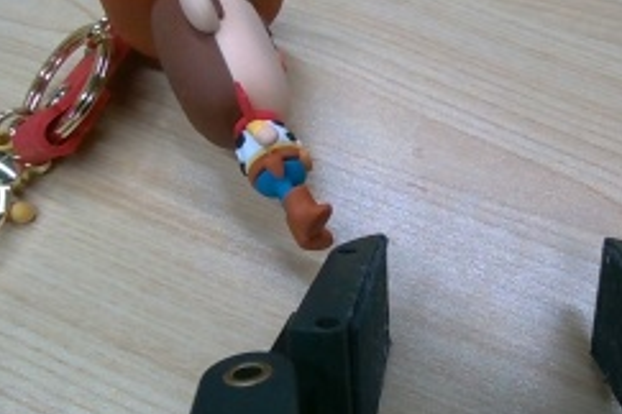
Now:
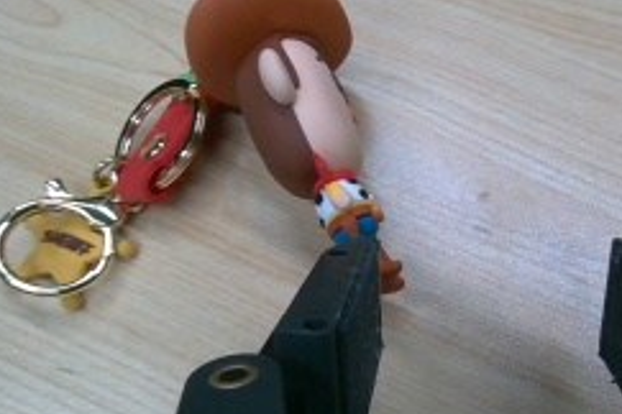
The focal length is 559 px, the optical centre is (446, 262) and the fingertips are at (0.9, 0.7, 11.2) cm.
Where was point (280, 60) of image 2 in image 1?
out of view
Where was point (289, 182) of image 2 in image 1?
[208, 127]
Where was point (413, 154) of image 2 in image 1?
[345, 111]
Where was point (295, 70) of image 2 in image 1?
out of view
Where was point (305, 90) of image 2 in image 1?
[230, 21]
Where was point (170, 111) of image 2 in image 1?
[81, 64]
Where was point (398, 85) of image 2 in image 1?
[331, 45]
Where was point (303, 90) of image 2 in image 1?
[227, 21]
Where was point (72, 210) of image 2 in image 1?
out of view
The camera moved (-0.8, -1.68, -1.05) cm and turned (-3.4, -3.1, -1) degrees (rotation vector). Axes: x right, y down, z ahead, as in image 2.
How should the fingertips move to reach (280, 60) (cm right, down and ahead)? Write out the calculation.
In image 1: out of view, so can't triangulate
Depth: about 11.9 cm
Right of the camera = (x - centre x) * depth / focal length = (280 - 446) * 11.9 / 559 = -3.5 cm
Down from the camera = (y - centre y) * depth / focal length = (60 - 262) * 11.9 / 559 = -4.3 cm
Offset = (right, down, depth) - fingertips = (-3.5, -4.3, 11.9) - (0.9, 0.7, 11.2) = (-4.4, -5.0, 0.7) cm
Would the fingertips close on that exact spot? no
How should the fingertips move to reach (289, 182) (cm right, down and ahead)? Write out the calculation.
In image 1: (208, 127)
Lens distortion: small
Without the rotation = (208, 127) rotated by (3.4, 3.1, 1) degrees = (242, 91)
Shift in y = 91 - 182 = -91 px
Pixels from centre = 91 - 262 = -171 px
Depth = (focal length * move down - pixels from centre * move ahead) / shift = (559 * (-1.68) - (-171) * (-1.05)) / (-91) = (-939.12 - 179.55) / (-91) = -1118.67 / (-91) = 12.3 cm
Right of the camera = (x - centre x) * depth / focal length = (289 - 446) * 12.3 / 559 = -3.5 cm
Down from the camera = (y - centre y) * depth / focal length = (182 - 262) * 12.3 / 559 = -1.8 cm
Offset = (right, down, depth) - fingertips = (-3.5, -1.8, 12.3) - (0.9, 0.7, 11.2) = (-4.4, -2.5, 1.1) cm
Would the fingertips close on that exact spot? no
